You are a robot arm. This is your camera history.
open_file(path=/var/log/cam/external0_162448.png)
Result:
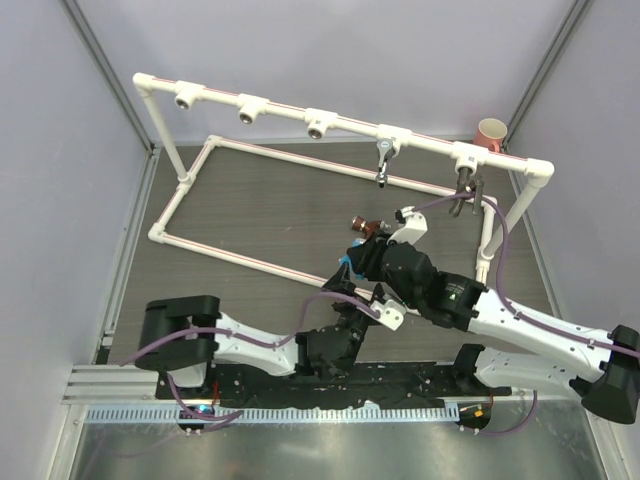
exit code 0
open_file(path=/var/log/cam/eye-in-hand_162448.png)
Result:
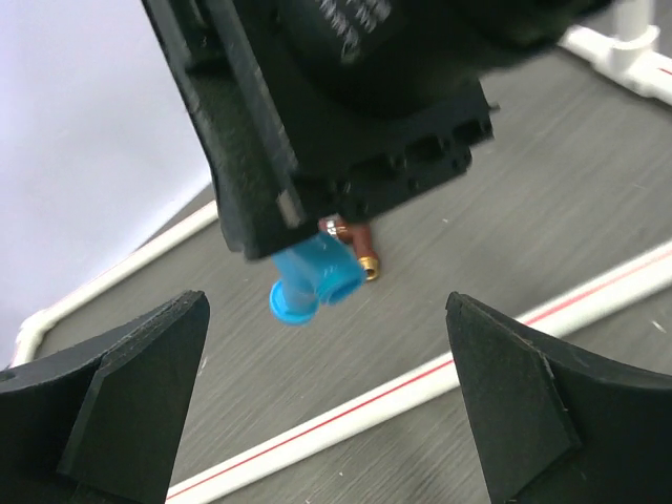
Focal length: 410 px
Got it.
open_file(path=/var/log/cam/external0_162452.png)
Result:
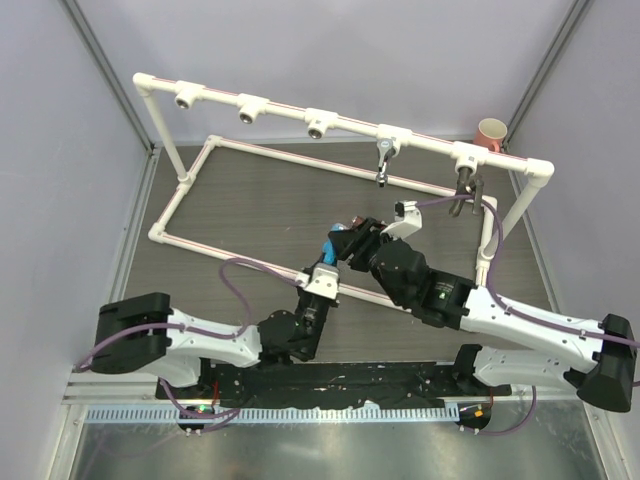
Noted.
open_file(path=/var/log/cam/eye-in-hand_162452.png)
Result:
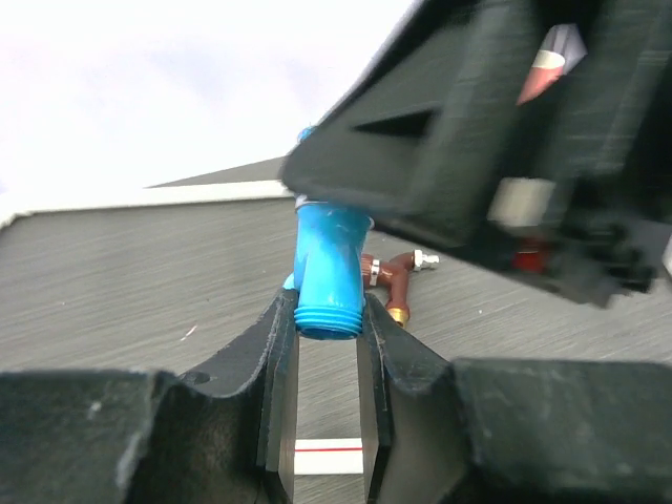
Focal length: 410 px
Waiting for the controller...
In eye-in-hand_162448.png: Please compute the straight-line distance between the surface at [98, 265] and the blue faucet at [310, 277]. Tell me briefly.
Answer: The distance is about 70.0 cm.
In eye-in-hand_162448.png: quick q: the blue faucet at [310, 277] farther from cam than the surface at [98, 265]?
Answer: No.
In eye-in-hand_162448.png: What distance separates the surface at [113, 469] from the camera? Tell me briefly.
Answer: It's roughly 8.6 cm from the lens.
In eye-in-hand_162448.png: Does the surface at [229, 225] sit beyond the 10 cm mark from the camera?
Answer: Yes.
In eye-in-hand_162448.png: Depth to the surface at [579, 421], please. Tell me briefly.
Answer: 7.2 cm from the camera.
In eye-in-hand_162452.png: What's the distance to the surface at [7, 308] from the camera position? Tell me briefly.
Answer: Close to 48.3 cm.
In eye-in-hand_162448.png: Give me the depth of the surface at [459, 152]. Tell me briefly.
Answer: 12.6 cm, roughly.
